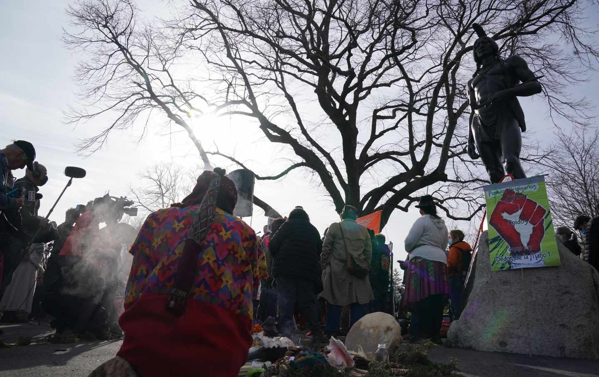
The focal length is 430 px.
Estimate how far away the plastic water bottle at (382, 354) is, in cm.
393.6
